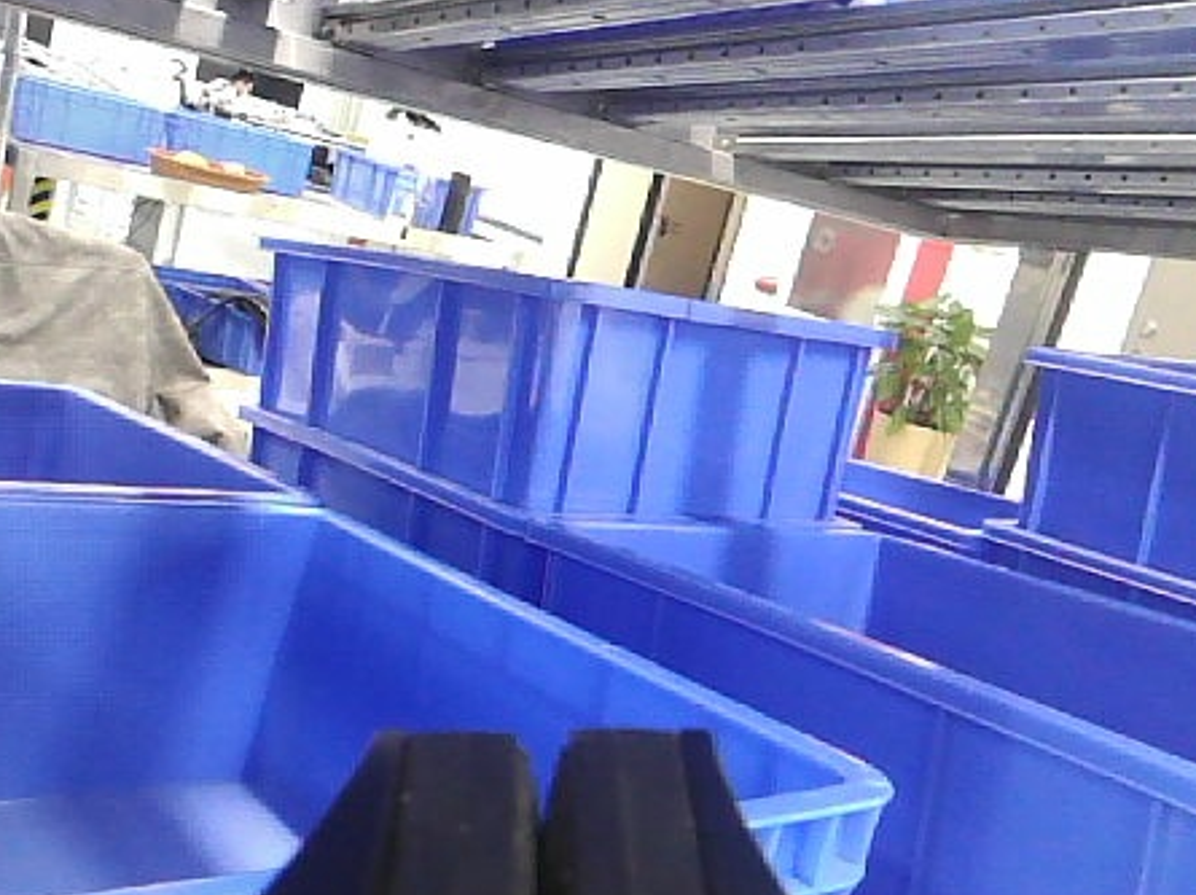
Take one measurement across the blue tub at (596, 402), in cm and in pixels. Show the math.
Physical size ≈ 49.7 cm
Endpoints: (267, 352), (849, 442)
Apparent size = √((849 − 267)² + (442 − 352)²) = 589 px
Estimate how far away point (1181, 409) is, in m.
0.995
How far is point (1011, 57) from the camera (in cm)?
83.4
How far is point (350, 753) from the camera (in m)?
0.653
